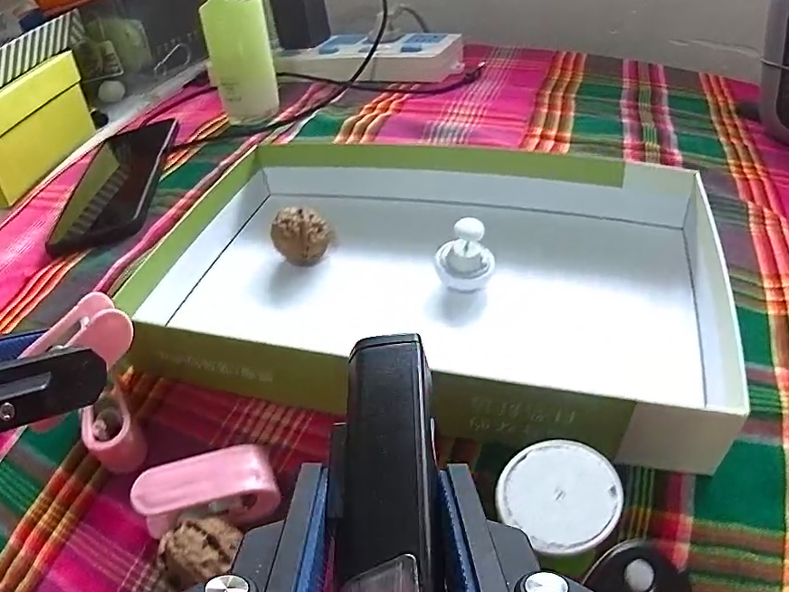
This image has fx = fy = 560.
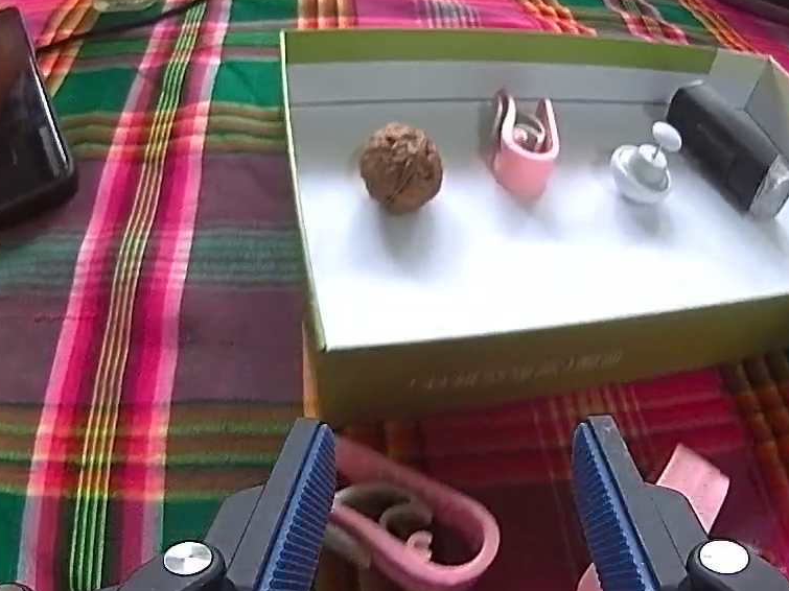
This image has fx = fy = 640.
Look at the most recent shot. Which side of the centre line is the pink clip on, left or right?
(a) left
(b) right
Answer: (b)
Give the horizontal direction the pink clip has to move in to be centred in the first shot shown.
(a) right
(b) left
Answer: (a)
